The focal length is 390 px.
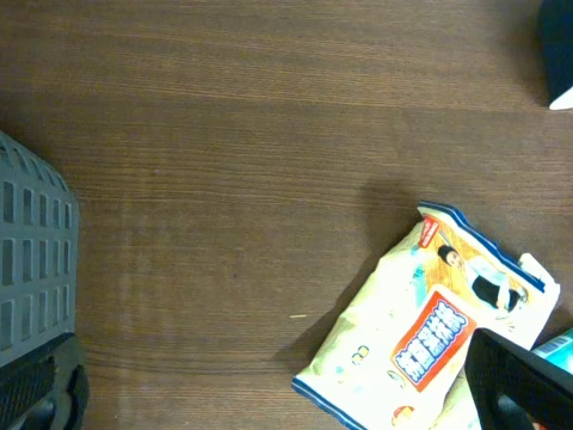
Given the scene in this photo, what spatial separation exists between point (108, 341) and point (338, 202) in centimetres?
25.8

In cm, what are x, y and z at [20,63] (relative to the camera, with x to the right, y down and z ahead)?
(-26.6, -15.1, 37.9)

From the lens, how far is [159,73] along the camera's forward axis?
0.39m

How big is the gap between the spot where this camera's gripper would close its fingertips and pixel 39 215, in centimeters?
26.7

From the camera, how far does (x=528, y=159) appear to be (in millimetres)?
407

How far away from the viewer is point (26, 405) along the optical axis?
0.08 m

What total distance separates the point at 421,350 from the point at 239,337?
167 millimetres

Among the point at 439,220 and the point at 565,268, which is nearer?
the point at 439,220

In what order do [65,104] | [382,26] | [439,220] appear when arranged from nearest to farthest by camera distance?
[439,220], [65,104], [382,26]

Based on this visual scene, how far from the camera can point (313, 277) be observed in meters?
0.38

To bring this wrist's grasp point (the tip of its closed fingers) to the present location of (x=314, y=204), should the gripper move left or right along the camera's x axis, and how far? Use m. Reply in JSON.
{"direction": "right", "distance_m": 0.031}

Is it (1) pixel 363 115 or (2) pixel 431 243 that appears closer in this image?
(2) pixel 431 243

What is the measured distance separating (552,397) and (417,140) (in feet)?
1.19

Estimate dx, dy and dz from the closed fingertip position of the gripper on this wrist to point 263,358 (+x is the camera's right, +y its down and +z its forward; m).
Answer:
(-0.019, 0.103, 0.274)

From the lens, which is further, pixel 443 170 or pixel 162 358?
pixel 443 170

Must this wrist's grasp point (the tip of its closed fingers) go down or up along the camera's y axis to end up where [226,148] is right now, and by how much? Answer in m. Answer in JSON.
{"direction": "up", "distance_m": 0.100}

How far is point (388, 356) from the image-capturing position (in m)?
0.35

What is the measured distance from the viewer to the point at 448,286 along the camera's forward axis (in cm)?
34.0

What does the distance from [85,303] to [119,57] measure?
0.24 meters

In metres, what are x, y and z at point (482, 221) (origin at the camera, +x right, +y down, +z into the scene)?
(0.200, 0.007, 0.398)

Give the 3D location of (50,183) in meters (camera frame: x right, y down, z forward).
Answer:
(-0.191, -0.026, 0.308)

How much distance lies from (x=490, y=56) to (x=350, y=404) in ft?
1.25

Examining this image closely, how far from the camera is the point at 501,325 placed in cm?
33.2

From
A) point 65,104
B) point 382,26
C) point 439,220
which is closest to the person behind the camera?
point 439,220

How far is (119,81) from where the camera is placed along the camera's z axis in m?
0.38

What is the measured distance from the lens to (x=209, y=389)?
0.36m

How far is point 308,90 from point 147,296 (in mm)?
260
